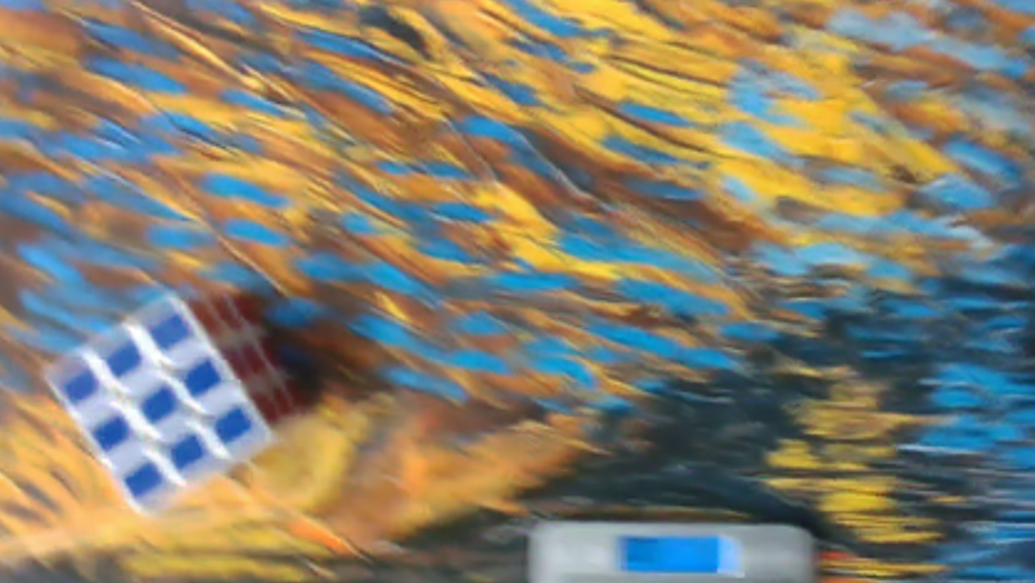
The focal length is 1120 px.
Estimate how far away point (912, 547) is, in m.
0.441
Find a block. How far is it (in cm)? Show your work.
Pixel: (177, 393)
Endpoints: (91, 443), (266, 344)
Apparent size = √((266 - 91)² + (443 - 344)²) = 201 px
Real size ≈ 6.9 cm
Distance = focal length · real size / apparent size = 1120 · 6.9 / 201 = 38.4 cm
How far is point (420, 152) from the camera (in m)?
0.426
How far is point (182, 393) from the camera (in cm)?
38.0
